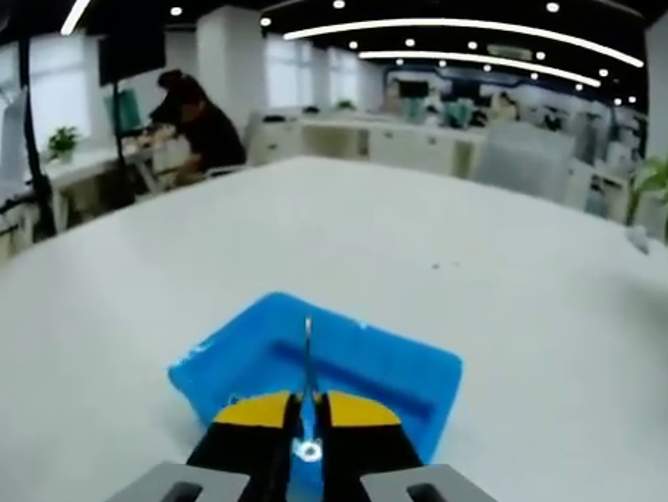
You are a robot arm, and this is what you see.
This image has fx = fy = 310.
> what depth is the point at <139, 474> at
Around 14.3 centimetres.
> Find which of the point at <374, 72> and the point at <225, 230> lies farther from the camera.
The point at <374, 72> lies farther out.
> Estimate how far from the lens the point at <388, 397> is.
I'd estimate 22.7 centimetres.
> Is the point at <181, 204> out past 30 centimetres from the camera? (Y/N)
Y
